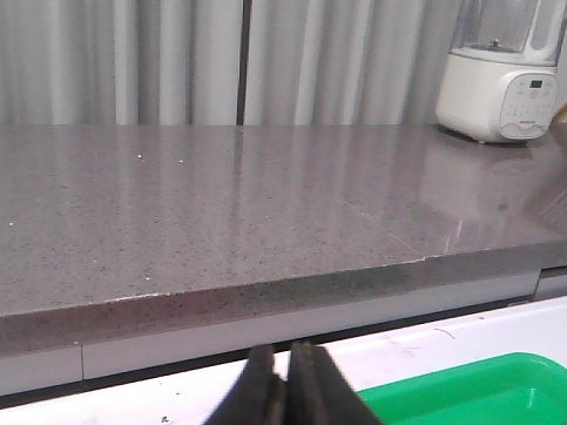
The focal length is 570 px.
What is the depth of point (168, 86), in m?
1.124
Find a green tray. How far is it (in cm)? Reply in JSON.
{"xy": [483, 419], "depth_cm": 54.2}
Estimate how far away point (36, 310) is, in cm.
48.5
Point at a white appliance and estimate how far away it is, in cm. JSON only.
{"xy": [498, 90], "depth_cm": 117.6}
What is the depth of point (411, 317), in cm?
70.0
